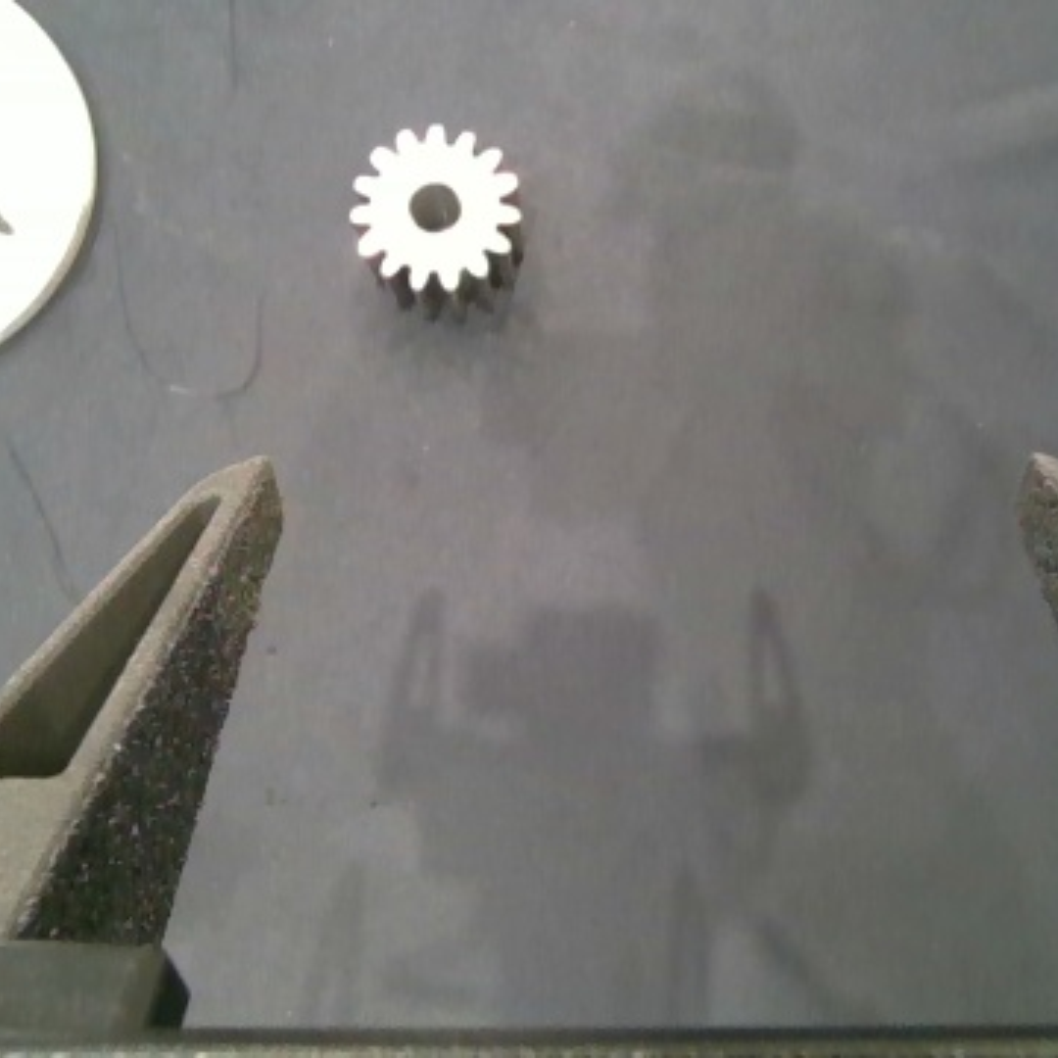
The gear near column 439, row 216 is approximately 1.9 in in width.
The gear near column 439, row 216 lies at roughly 11.5 in from the camera.
